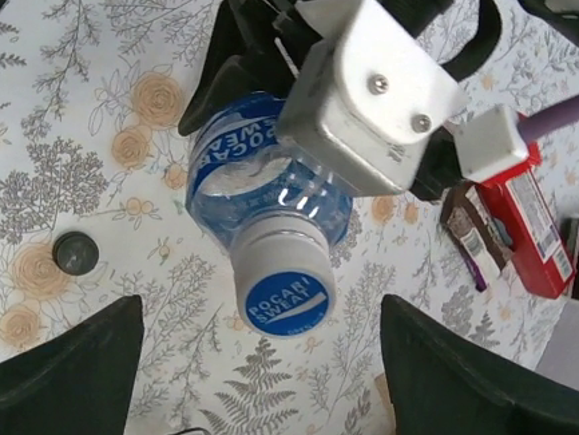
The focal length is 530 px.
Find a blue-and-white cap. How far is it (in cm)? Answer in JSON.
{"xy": [281, 253], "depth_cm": 15.3}
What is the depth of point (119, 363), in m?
0.127
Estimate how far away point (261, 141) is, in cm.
18.1
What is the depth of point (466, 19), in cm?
53.2
